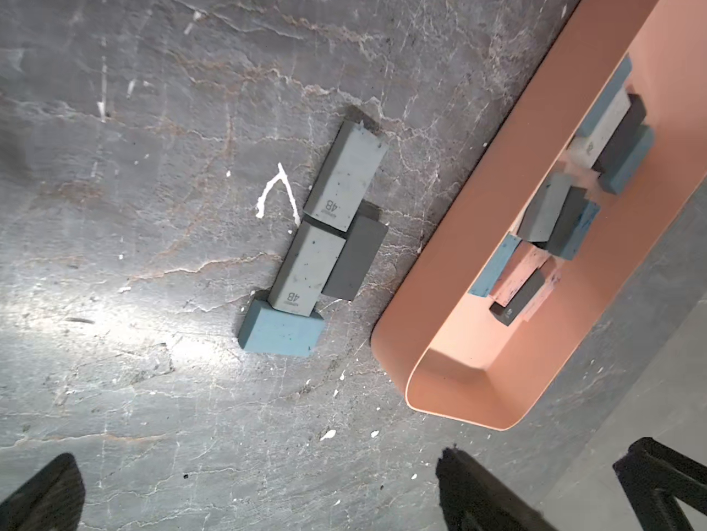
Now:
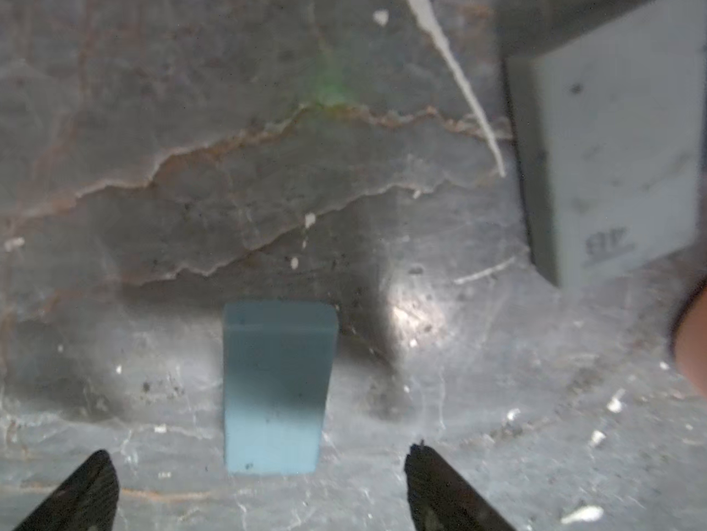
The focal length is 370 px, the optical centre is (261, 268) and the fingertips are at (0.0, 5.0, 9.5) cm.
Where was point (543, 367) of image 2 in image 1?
[320, 359]
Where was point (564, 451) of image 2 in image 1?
[324, 400]
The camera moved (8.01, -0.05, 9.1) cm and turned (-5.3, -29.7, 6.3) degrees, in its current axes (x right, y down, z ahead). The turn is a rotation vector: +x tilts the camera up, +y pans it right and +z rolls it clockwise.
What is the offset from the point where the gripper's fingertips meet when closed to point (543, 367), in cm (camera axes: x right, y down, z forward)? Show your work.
Same point in image 1: (320, 359)
Lens distortion: small, but non-square pixels can throw off triangulation
Depth ≈ 9.5 cm
Right of the camera ≈ 7.3 cm
Down from the camera ≈ 2.4 cm
Offset = (right, down, depth) - fingertips = (7.3, 2.4, 9.5) - (0.0, 5.0, 9.5) = (7.3, -2.6, 0.0) cm
Between the fingers? no
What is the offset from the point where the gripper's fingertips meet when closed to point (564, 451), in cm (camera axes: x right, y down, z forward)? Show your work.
Same point in image 1: (324, 400)
Lens distortion: small, but non-square pixels can throw off triangulation
Depth ≈ 11.0 cm
Right of the camera ≈ 9.0 cm
Down from the camera ≈ 5.1 cm
Offset = (right, down, depth) - fingertips = (9.0, 5.1, 11.0) - (0.0, 5.0, 9.5) = (9.0, 0.1, 1.5) cm
Between the fingers? no
